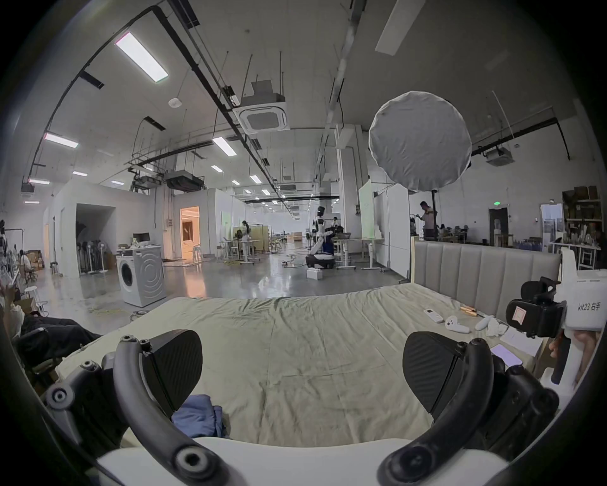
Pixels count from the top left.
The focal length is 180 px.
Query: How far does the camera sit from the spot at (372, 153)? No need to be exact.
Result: 1.3 m, roughly.
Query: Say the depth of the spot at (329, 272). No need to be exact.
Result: The spot at (329, 272) sits about 4.0 m away.
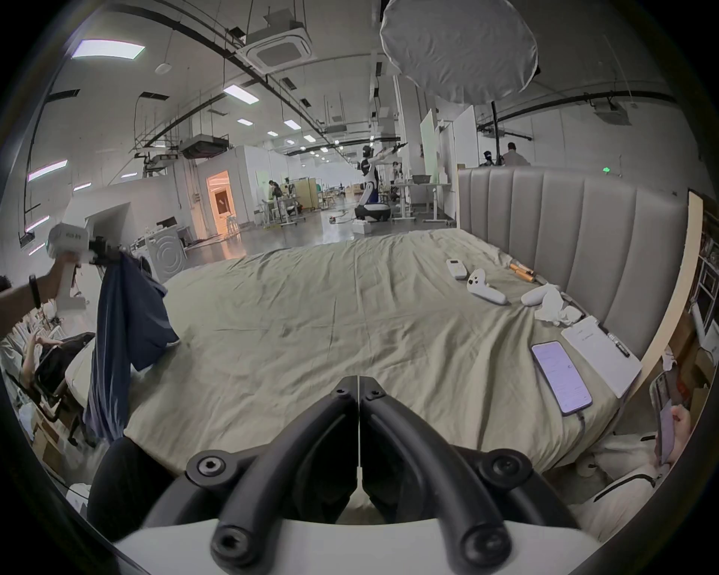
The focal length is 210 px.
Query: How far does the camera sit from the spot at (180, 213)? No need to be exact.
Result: 5.6 m, roughly.
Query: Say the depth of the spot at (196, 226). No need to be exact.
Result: The spot at (196, 226) sits about 6.0 m away.
